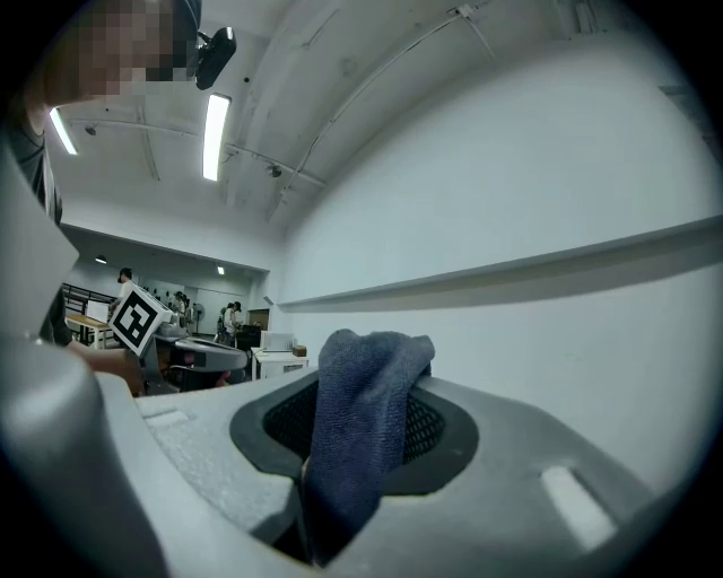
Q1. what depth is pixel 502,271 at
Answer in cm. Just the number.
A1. 69.4

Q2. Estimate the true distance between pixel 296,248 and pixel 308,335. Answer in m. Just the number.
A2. 1.360

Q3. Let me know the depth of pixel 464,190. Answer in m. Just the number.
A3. 0.744

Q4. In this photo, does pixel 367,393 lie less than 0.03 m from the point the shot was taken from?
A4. Nope

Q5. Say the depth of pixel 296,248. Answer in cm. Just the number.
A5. 258.2

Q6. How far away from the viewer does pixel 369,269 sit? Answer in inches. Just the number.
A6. 47.1

